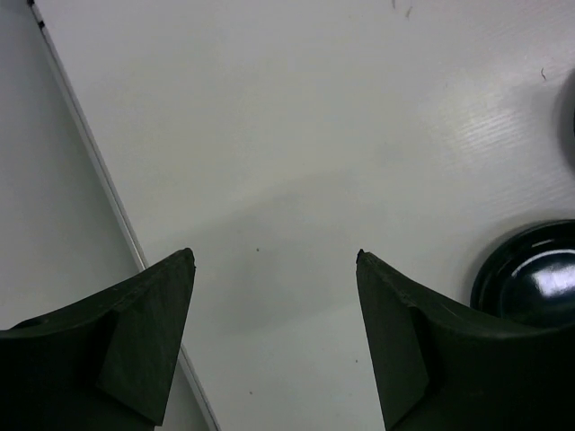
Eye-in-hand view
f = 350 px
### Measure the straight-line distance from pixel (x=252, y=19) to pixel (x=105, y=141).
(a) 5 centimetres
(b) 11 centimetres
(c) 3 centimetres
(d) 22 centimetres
d

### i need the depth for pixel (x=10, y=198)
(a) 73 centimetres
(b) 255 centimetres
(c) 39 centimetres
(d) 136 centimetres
c

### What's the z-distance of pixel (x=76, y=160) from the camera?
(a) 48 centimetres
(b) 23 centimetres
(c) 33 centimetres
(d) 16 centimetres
a

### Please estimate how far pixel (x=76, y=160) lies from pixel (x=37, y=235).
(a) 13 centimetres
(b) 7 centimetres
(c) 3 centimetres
a

